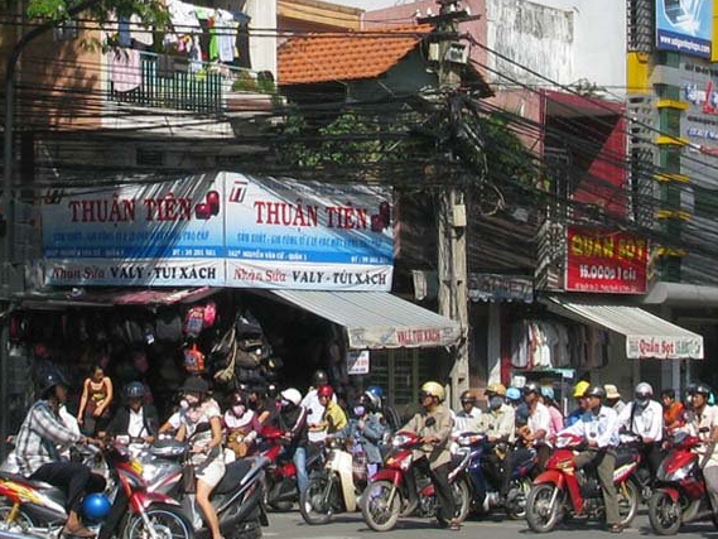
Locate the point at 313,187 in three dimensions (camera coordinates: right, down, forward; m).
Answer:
(-0.70, -1.26, 24.33)

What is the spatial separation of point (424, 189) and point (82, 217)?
523 cm

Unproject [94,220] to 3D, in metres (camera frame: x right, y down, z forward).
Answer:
(-3.97, -0.74, 23.88)

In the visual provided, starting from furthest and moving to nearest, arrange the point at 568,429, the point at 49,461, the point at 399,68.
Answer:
the point at 399,68
the point at 568,429
the point at 49,461

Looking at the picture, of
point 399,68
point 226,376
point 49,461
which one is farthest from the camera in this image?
point 399,68

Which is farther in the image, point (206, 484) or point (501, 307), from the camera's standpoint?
point (501, 307)

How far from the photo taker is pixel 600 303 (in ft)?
97.5

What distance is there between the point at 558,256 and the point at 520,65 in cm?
351

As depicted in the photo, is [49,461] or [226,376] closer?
[49,461]

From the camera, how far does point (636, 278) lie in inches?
1207

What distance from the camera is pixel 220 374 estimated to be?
73.4 feet

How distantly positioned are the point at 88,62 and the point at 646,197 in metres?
10.2

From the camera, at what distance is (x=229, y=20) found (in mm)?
25908

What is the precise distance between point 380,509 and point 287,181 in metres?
7.62

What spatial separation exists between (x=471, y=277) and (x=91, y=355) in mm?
6803

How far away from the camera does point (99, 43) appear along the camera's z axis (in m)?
23.4

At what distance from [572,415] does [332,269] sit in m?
6.62

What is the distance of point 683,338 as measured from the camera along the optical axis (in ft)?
94.9

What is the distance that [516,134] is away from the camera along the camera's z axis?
27.2 meters

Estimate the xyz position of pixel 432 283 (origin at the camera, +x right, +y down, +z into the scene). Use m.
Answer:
(1.19, 0.23, 25.87)

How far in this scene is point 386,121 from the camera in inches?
980

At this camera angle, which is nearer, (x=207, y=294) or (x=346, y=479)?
(x=346, y=479)

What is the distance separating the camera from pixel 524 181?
26.8 meters
